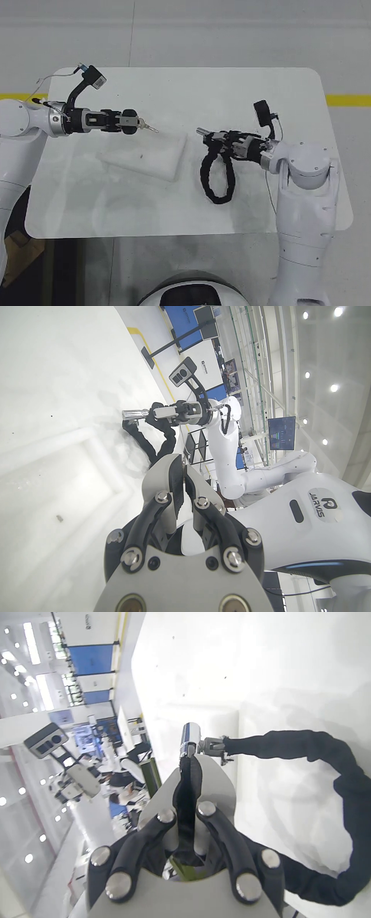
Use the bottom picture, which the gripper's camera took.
Checking the point at 21,804 against the cylinder at pixel 191,738, the one with less depth is the cylinder at pixel 191,738.
Checking the point at 344,732 against the point at 78,642, the one with less depth is the point at 344,732.
Checking the point at 20,791 against the point at 307,890, the one with less depth is the point at 307,890.
The depth of the point at 117,649 is 3.5m.
Seen from the camera, the point at 24,909 lies at a depth of 3.2m.
The 3D distance between the cylinder at pixel 191,738 and the point at 24,909 comes to 5.6m.
